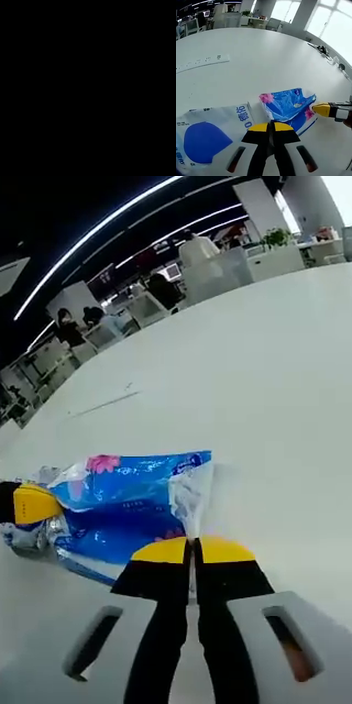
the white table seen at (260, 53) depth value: 0.312 meters
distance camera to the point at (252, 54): 0.293 meters
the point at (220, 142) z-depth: 0.092 meters
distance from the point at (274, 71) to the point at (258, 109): 0.143 meters
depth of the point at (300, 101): 0.166 meters
